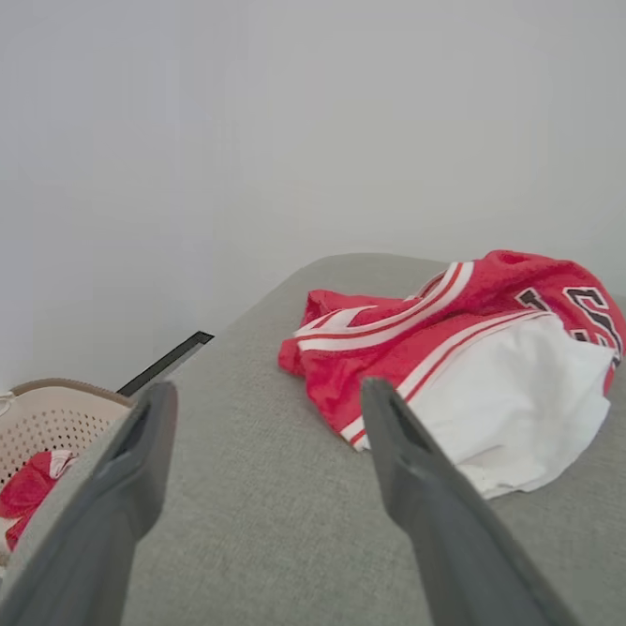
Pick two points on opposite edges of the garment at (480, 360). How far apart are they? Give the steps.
Physical size ≈ 23.8 cm
Edges: (307, 297), (608, 408)
Apparent size = √((608 - 307)² + (408 - 297)²) = 321 px
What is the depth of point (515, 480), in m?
0.245
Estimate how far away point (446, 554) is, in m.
0.066
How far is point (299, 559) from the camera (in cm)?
22.7
